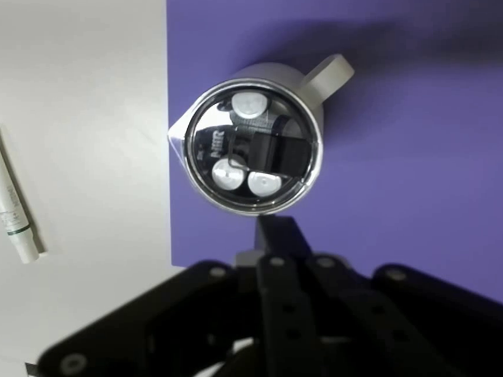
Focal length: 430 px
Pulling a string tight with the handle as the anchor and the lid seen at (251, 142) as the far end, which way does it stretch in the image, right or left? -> Left
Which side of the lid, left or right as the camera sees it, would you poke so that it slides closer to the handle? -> Left
